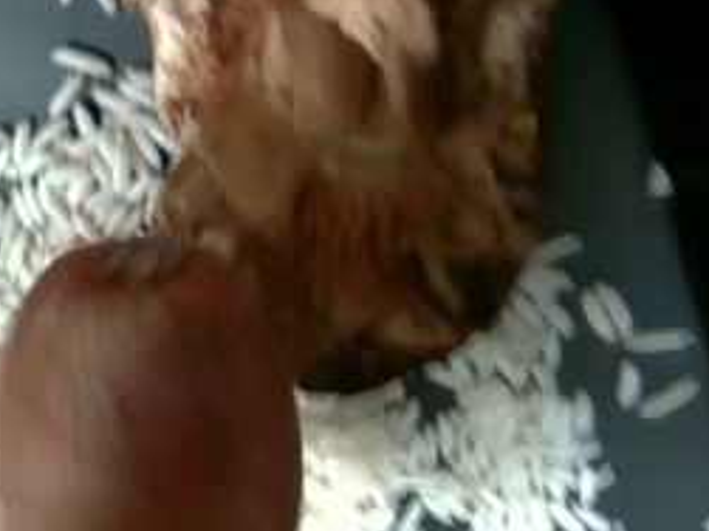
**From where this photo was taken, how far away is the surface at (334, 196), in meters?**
Roughly 0.085 m.

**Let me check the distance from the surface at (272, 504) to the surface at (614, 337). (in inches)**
They're about 1.9 in apart.

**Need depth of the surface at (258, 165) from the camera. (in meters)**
0.084 m, roughly.

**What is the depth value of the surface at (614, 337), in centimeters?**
Depth: 11.4 cm.

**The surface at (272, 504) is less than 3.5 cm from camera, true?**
nope

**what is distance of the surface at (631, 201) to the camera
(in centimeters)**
I'd say 10.6 cm.

